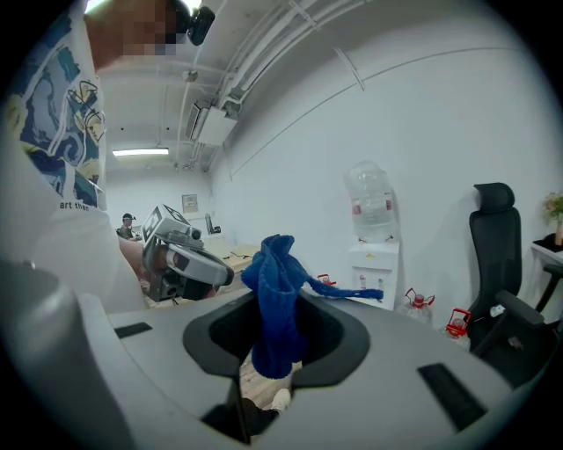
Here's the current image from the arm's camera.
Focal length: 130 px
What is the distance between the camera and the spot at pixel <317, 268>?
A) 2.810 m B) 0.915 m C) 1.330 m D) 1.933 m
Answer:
C) 1.330 m
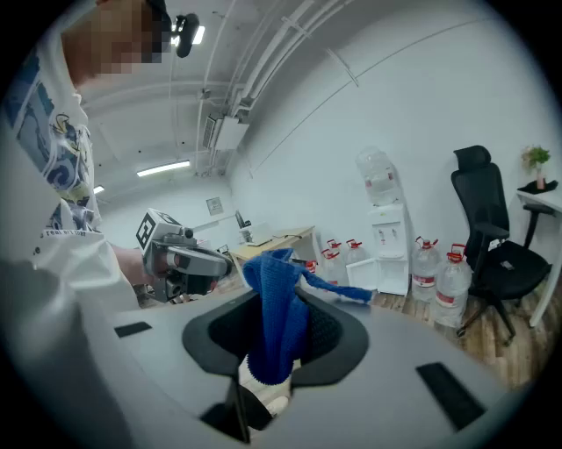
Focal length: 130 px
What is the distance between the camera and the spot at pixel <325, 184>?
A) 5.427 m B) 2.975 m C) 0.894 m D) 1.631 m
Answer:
D) 1.631 m
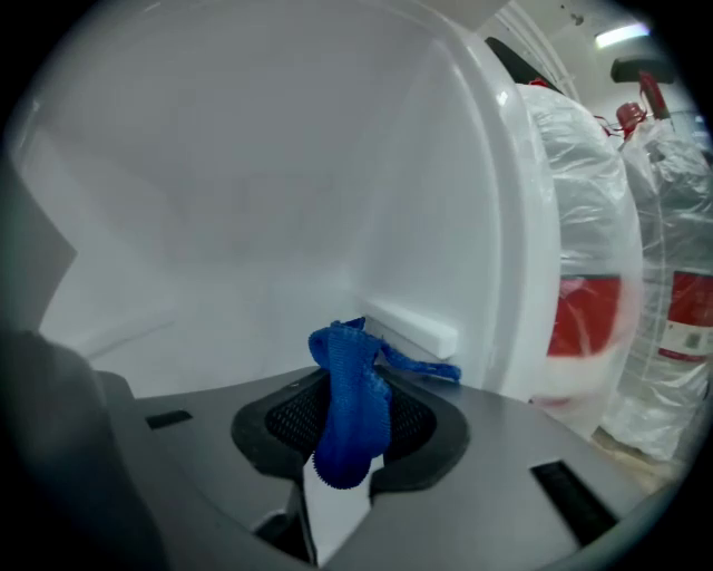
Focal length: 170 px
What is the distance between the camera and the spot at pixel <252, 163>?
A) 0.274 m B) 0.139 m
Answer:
B) 0.139 m
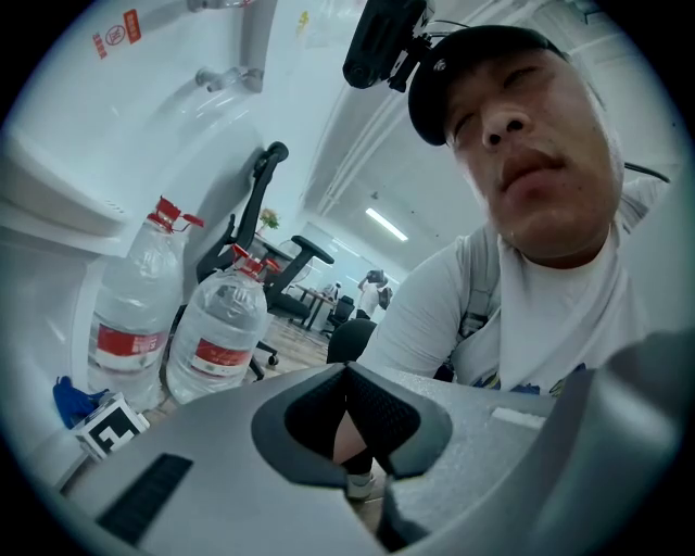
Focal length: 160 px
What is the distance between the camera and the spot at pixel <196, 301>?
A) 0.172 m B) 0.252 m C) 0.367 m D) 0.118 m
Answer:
C) 0.367 m
